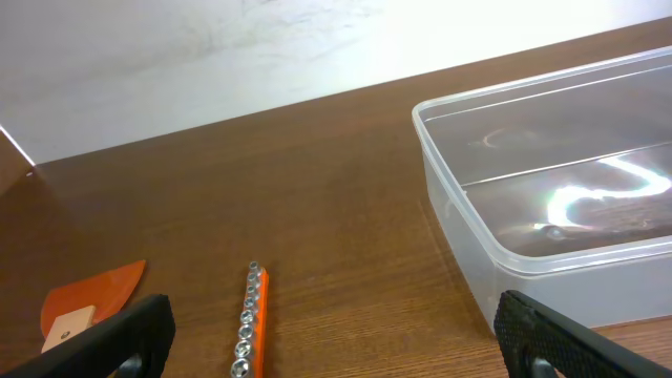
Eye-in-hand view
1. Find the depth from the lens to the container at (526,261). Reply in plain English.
Roughly 17 centimetres from the viewpoint.
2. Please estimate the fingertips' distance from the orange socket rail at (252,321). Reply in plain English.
20 centimetres from the fingertips.
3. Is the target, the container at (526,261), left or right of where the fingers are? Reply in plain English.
The container at (526,261)? right.
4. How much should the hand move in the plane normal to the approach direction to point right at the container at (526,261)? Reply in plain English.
The in-plane displacement from the gripper axis to the container at (526,261) amounts to 9 centimetres to the right and 3 centimetres down.
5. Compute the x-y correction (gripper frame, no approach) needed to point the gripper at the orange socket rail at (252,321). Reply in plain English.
The gripper should go 7 centimetres to the left and 14 centimetres down.
